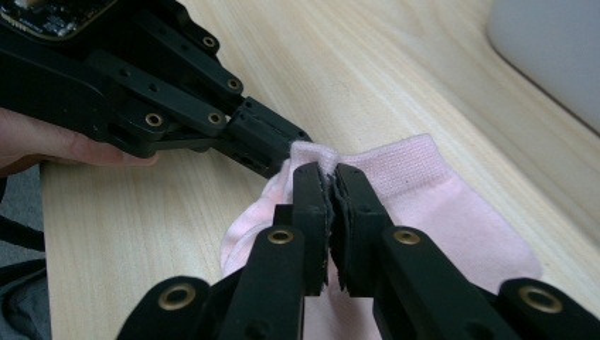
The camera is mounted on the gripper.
Please report the distance between the lens and the sock located at column 437, row 213.
The depth is 102 mm.

Estimate the camera's range to the spot at pixel column 481, row 78.
Its depth is about 166 mm.

The spot at pixel column 481, row 157 is less than 360 mm from camera, true?
Yes.

the camera and the spot at pixel column 377, row 262 more than 32 mm apart?
Yes.

Please report the distance between the lens and the spot at pixel column 473, row 268.
Somewhere near 102 mm.

I want to know how far the spot at pixel column 570, row 143 is from the camera.
Roughly 144 mm from the viewpoint.

Which sits further from the lens, the spot at pixel column 203, row 84 or the spot at pixel column 484, row 133?
Looks like the spot at pixel column 484, row 133.

